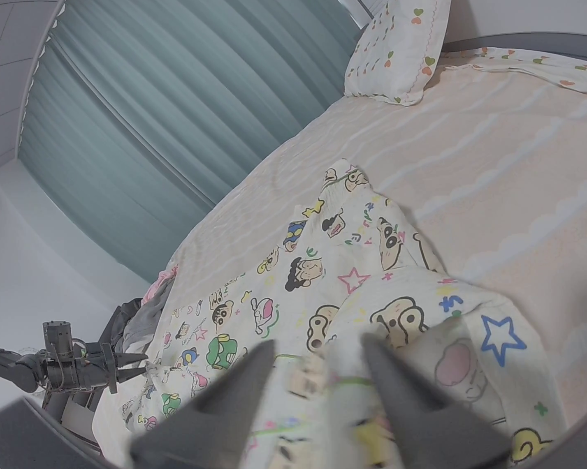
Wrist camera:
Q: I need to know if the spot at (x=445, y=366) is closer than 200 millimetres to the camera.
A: Yes
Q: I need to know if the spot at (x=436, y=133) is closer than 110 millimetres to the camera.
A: No
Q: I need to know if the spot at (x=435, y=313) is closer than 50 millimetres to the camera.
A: No
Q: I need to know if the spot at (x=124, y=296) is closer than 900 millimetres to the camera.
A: No
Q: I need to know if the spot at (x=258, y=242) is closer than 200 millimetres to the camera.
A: No
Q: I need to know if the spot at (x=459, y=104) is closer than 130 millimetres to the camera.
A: No
